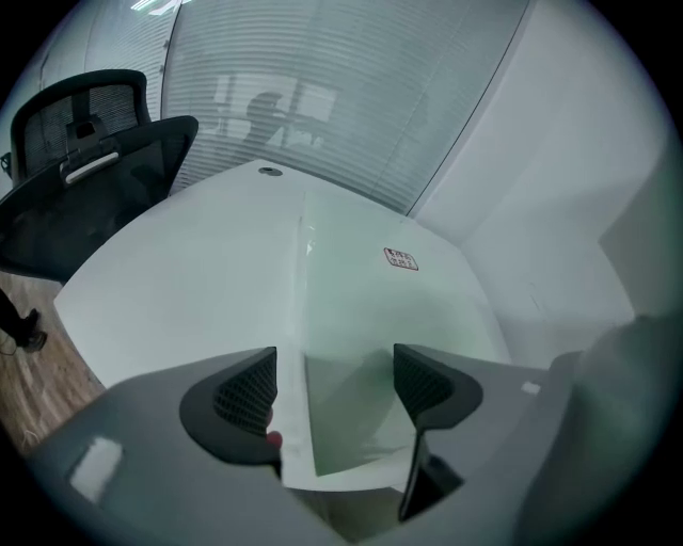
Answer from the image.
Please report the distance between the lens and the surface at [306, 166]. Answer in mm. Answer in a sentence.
The distance between the lens and the surface at [306, 166] is 471 mm.

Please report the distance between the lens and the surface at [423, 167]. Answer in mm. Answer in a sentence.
The distance between the lens and the surface at [423, 167] is 438 mm.

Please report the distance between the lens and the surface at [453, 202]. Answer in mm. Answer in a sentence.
The distance between the lens and the surface at [453, 202] is 483 mm.

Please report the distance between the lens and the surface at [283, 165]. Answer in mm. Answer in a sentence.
The distance between the lens and the surface at [283, 165] is 466 mm.

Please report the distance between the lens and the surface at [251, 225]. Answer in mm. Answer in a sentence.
The distance between the lens and the surface at [251, 225] is 241 mm.

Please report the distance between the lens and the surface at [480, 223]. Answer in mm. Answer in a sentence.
The distance between the lens and the surface at [480, 223] is 509 mm.

